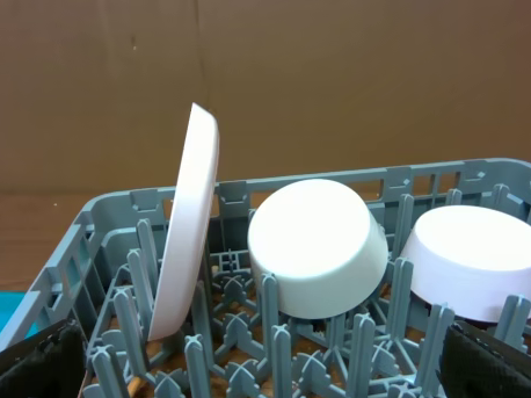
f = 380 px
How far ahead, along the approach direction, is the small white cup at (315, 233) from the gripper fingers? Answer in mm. 177
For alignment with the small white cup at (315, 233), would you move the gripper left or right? right
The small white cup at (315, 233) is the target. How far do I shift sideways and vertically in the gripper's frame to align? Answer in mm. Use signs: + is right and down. 39, 64
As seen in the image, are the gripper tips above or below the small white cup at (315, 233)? below
